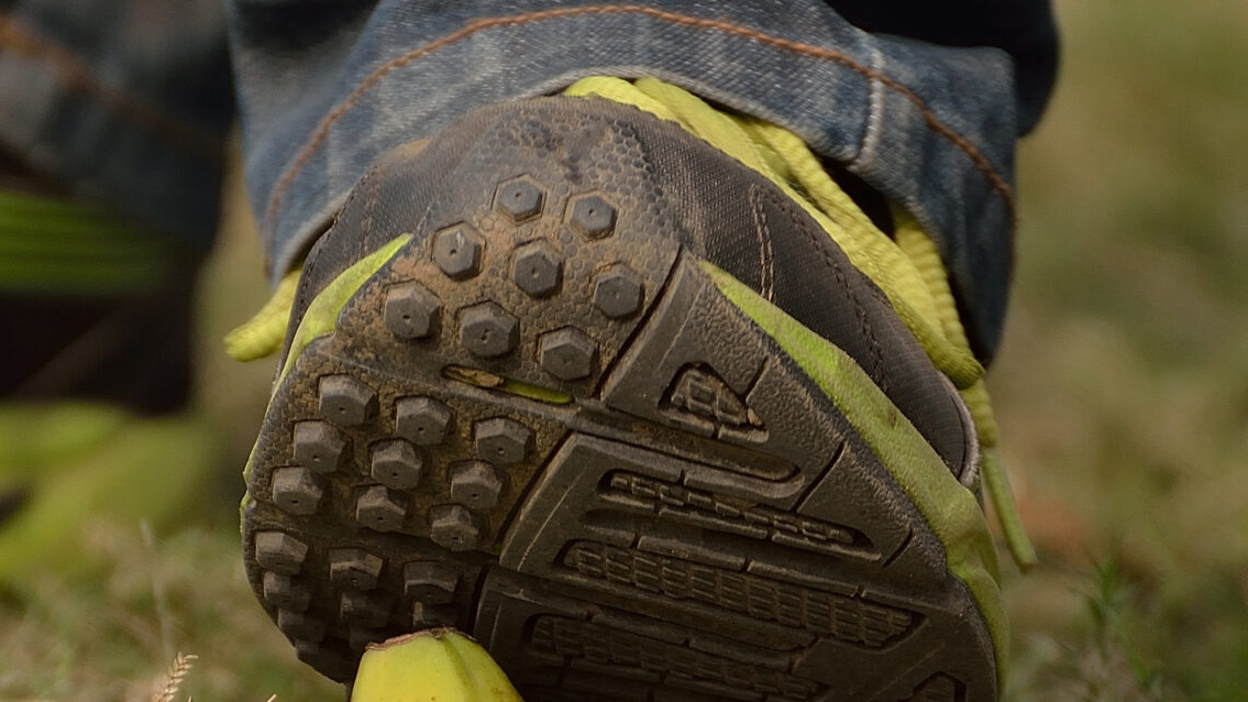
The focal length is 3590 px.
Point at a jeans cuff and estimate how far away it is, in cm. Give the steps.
Position in the image: (722, 63)
Edge pixels: (255, 147), (1011, 136)
Span in pixels = √((1011 - 255)² + (147 - 136)²) = 756 px
Real span ≈ 11.8 cm
Depth = focal length · real span / span in pixels = 3590 · 11.8 / 756 = 56.0 cm
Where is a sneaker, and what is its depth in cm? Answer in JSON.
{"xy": [644, 458], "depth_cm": 51.5}
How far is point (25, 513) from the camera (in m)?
0.745
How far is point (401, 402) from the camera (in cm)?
51.2
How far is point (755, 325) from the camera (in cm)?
50.9
